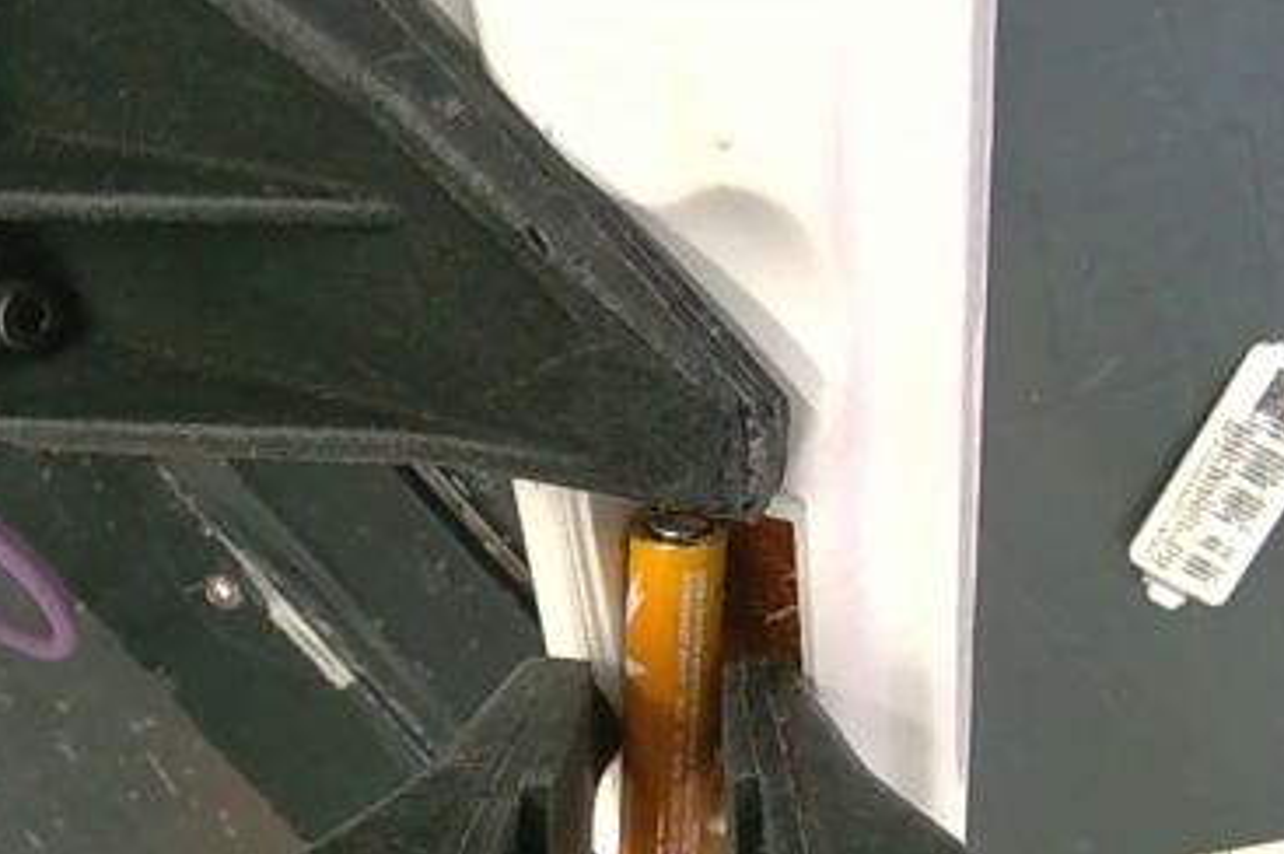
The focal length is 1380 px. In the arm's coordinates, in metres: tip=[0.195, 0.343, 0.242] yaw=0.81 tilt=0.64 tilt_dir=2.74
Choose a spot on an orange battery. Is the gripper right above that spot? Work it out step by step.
Orange battery: pixel (673, 666)
Where the gripper would land: (660, 682)
Error right in the picture ~ 0.004 m
Error up in the picture ~ 0.006 m
Picture right, in the arm's axes = (cos(yaw), sin(yaw)) = (cos(0.81), sin(0.81)) = (0.689, 0.724)
Picture up, in the arm's axes = (-sin(yaw), cos(yaw)) = (-0.724, 0.689)
Move = error right * picture right + error up * picture up = 0.004 * (0.689, 0.724) + 0.006 * (-0.724, 0.689) = (-0.002, 0.007) m
Goal = tip + move = (0.195, 0.343) + (-0.002, 0.007) = (0.193, 0.350) m
Length of the move = sqrt((-0.002)**2 + 0.007**2) = 0.007 m
Lined up (within 0.02 m)? 0.007 < 0.02, so yes
